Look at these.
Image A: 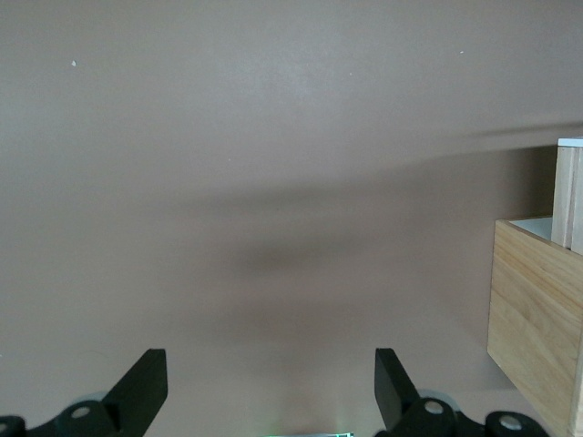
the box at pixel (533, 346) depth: 51.5 centimetres
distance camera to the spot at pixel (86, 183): 56.1 centimetres
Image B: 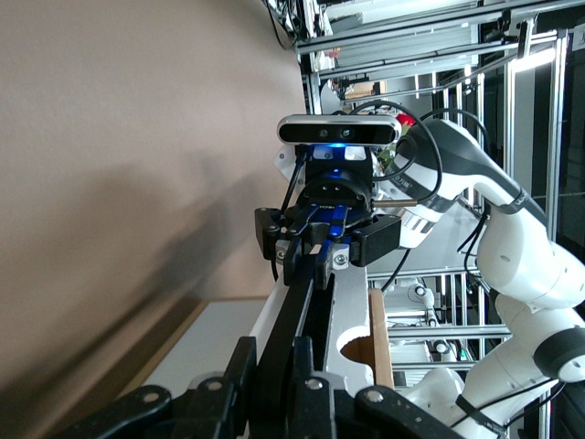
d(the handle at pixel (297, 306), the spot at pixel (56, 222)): 17.2 centimetres
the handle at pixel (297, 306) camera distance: 20.1 centimetres
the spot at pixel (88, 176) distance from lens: 26.7 centimetres
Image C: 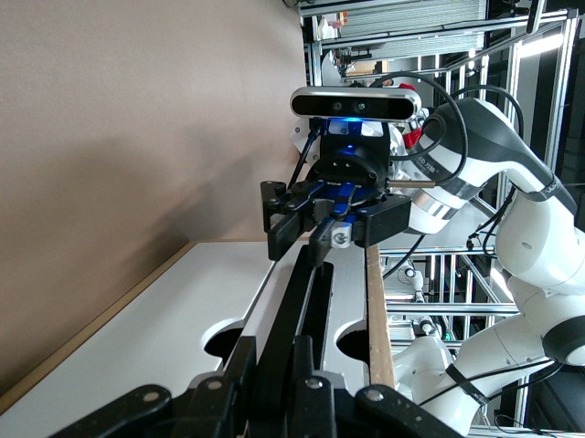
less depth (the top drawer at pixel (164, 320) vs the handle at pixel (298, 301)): The handle
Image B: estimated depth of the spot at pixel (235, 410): 12.1 centimetres
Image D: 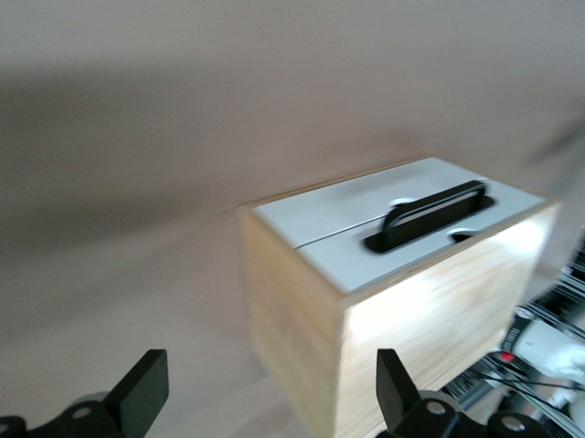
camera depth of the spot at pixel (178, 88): 33.6 centimetres
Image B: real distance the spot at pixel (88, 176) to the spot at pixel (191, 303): 18.8 centimetres
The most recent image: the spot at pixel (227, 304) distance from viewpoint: 49.2 centimetres
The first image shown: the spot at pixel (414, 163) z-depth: 55.1 centimetres
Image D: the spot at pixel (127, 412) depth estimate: 11.6 centimetres
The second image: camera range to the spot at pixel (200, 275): 42.6 centimetres
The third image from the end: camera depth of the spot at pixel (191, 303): 40.1 centimetres
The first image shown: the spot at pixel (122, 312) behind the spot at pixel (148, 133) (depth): 8.7 centimetres
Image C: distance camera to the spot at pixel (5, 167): 20.0 centimetres
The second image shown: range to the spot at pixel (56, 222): 23.5 centimetres
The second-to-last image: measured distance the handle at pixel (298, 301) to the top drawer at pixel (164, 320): 11.7 centimetres
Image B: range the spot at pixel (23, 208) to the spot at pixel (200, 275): 23.0 centimetres
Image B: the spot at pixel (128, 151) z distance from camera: 31.6 centimetres
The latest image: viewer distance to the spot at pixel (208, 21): 32.4 centimetres
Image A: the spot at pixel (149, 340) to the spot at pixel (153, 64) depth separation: 13.1 centimetres
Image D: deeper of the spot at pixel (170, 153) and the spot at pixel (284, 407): The spot at pixel (284, 407)
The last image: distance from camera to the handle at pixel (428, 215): 37.0 centimetres
